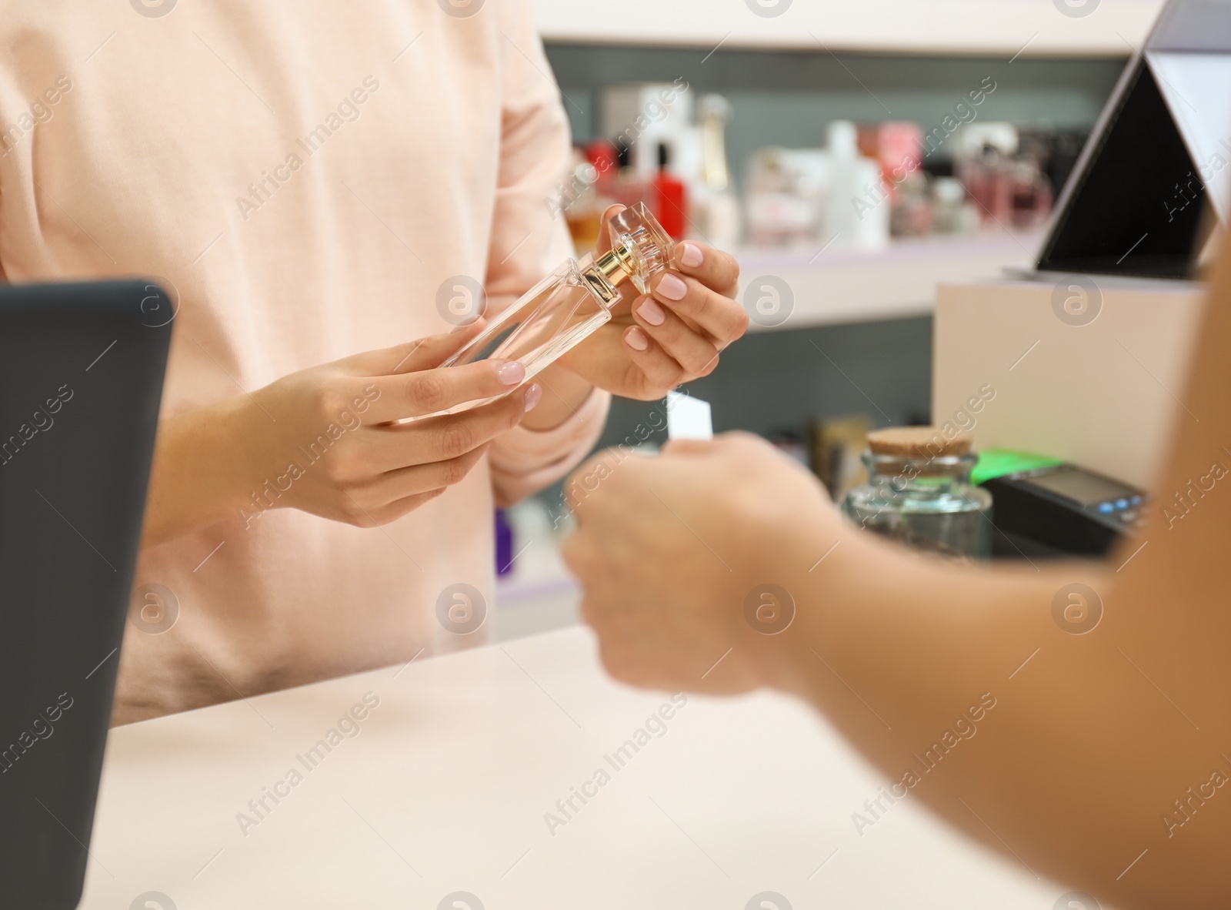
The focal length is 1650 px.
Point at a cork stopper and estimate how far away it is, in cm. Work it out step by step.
Pixel: (917, 443)
Endpoints: (868, 439), (969, 445)
Size in the image = sqrt((969 - 868)^2 + (445 - 439)^2) = 101 px
Real size: about 6.7 cm
Distance = focal length * real size / size in the image = 1650 * 6.7 / 101 = 109.5 cm
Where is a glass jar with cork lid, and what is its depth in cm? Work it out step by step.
Pixel: (923, 493)
Endpoints: (867, 451), (990, 543)
Size in the image = sqrt((990 - 867)^2 + (543 - 451)^2) = 154 px
Real size: about 10.3 cm
Distance = focal length * real size / size in the image = 1650 * 10.3 / 154 = 110.4 cm
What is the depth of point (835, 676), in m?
0.731
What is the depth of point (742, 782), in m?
0.938
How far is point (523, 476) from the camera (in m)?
1.302
